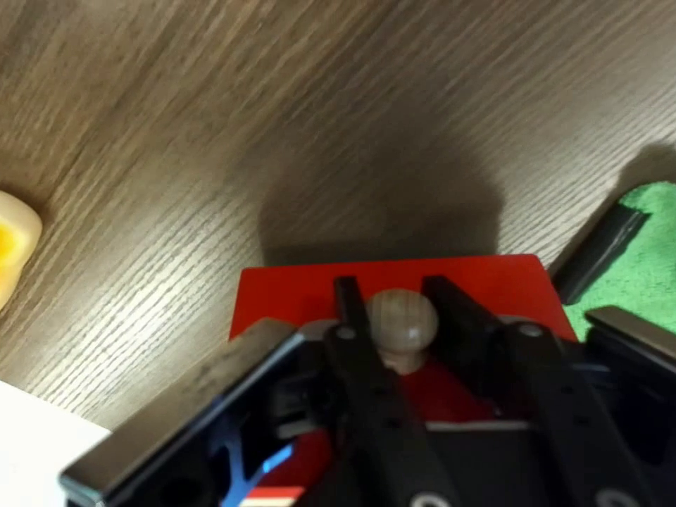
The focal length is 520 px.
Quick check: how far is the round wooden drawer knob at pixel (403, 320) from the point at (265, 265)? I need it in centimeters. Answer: 9.5 centimeters
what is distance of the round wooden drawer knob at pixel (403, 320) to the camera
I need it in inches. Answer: 6.1 inches
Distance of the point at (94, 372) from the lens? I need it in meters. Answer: 0.278 meters
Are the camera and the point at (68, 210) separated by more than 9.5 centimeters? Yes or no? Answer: yes
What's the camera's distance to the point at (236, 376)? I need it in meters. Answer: 0.105 meters
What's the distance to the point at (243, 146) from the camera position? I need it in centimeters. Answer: 19.9 centimeters
